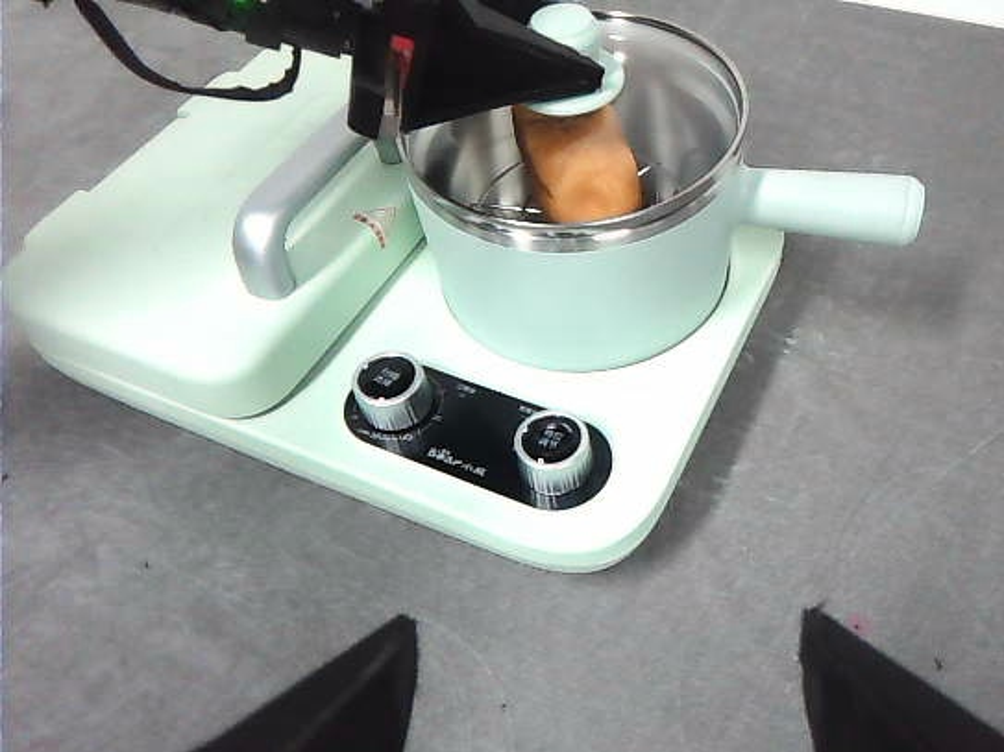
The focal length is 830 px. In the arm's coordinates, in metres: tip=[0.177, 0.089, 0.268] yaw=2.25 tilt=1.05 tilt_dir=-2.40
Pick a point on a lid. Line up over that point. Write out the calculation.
Lid: pixel (675, 76)
Going straight down, the gripper lands: below the image
Error right in the image ≈ 0.021 m
Error up in the image ≈ 0.341 m
Image right, in the arm's axes = (cos(yaw), sin(yaw)) = (cos(2.25), sin(2.25)) = (-0.628, 0.778)
Image up, in the arm's axes = (-sin(yaw), cos(yaw)) = (-0.778, -0.628)
Move = error right × image right + error up × image up = 0.021 × (-0.628, 0.778) + 0.341 × (-0.778, -0.628) = (-0.278, -0.198) m
Target = tip + move = (0.177, 0.089) + (-0.278, -0.198) = (-0.101, -0.109) m
Distance to move = √((-0.278)² + (-0.198)²) = 0.341 m
Lined up already (within 0.02 m)? 0.341 ≥ 0.02, so no
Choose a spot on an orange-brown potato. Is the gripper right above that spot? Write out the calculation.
Orange-brown potato: pixel (575, 167)
Going straight down, the gripper lands: below the image
Error right in the image ≈ -0.027 m
Error up in the image ≈ 0.279 m
Image right, in the arm's axes = (cos(yaw), sin(yaw)) = (cos(2.25), sin(2.25)) = (-0.628, 0.778)
Image up, in the arm's axes = (-sin(yaw), cos(yaw)) = (-0.778, -0.628)
Move = error right × image right + error up × image up = -0.027 × (-0.628, 0.778) + 0.279 × (-0.778, -0.628) = (-0.200, -0.196) m
Target = tip + move = (0.177, 0.089) + (-0.200, -0.196) = (-0.023, -0.107) m
Distance to move = √((-0.200)² + (-0.196)²) = 0.280 m
Lined up (within 0.02 m)? 0.280 ≥ 0.02, so no
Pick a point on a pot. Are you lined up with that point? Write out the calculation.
Pot: pixel (575, 278)
Going straight down, the gripper lands: below the image
Error right in the image ≈ -0.028 m
Error up in the image ≈ 0.223 m
Image right, in the arm's axes = (cos(yaw), sin(yaw)) = (cos(2.25), sin(2.25)) = (-0.628, 0.778)
Image up, in the arm's axes = (-sin(yaw), cos(yaw)) = (-0.778, -0.628)
Move = error right × image right + error up × image up = -0.028 × (-0.628, 0.778) + 0.223 × (-0.778, -0.628) = (-0.156, -0.162) m
Target = tip + move = (0.177, 0.089) + (-0.156, -0.162) = (0.021, -0.073) m
Distance to move = √((-0.156)² + (-0.162)²) = 0.225 m
Lined up (within 0.02 m)? 0.225 ≥ 0.02, so no
